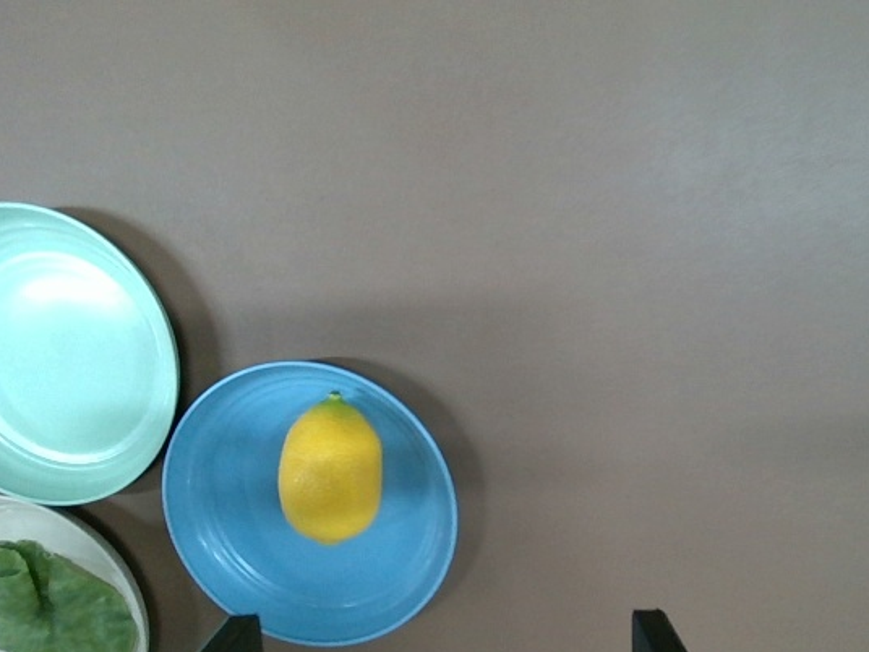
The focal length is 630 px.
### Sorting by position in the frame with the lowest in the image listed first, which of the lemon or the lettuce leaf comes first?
the lettuce leaf

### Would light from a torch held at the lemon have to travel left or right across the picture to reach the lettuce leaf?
left

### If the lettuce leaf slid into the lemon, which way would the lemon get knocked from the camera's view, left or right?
right

